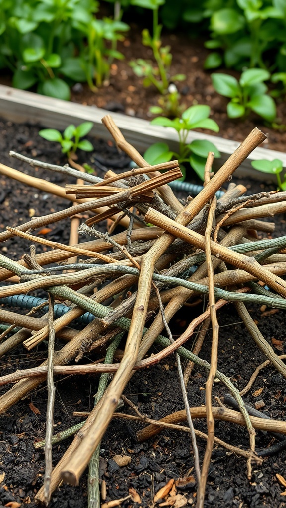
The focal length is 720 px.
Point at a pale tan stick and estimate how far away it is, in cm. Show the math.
Position in the image: (175, 427)
Edges: (74, 411), (261, 460)
Size in the image = √((261 − 74)² + (460 − 411)²) = 193 px
Physical size ≈ 21.9 cm
Depth = focal length × physical size / size in the image = 720 × 21.9 / 193 = 81.7 cm
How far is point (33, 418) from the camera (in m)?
0.877
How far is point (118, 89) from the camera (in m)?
1.471
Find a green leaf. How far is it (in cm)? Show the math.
Position in the image: (226, 21)
Edges: (210, 23), (244, 20)
Size in the image = √((244 − 210)² + (23 − 20)²) = 34 px
Physical size ≈ 6.5 cm
Depth = focal length × physical size / size in the image = 720 × 6.5 / 34 = 137.6 cm
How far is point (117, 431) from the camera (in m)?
0.859
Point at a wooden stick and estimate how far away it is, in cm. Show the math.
Position in the image: (140, 314)
Edges: (64, 479), (254, 129)
Size in the image = √((254 − 64)² + (479 − 129)²) = 398 px
Physical size ≈ 43.9 cm
Depth = focal length × physical size / size in the image = 720 × 43.9 / 398 = 79.4 cm
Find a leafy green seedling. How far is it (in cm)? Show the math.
Position in the image: (185, 149)
Edges: (159, 163), (209, 107)
Size in the image = √((209 − 159)² + (163 − 107)²) = 75 px
Physical size ≈ 12.1 cm
Depth = focal length × physical size / size in the image = 720 × 12.1 / 75 = 116.2 cm
